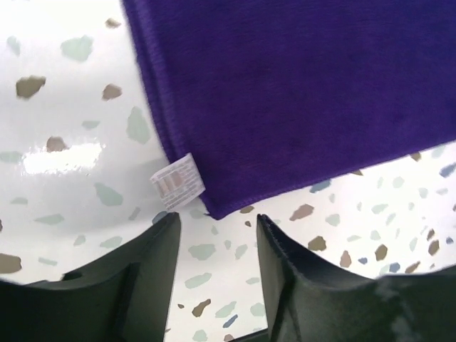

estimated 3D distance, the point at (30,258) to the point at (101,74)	12.0 centimetres
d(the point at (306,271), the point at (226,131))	11.2 centimetres
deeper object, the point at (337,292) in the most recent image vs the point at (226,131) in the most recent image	the point at (226,131) in the most recent image
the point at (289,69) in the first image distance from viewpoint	16.8 centimetres
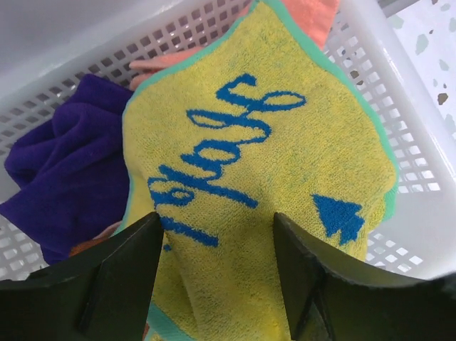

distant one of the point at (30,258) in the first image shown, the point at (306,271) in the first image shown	the point at (30,258) in the first image shown
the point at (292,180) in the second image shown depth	15.5 centimetres
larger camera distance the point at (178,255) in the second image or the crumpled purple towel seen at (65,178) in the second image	the crumpled purple towel seen at (65,178) in the second image
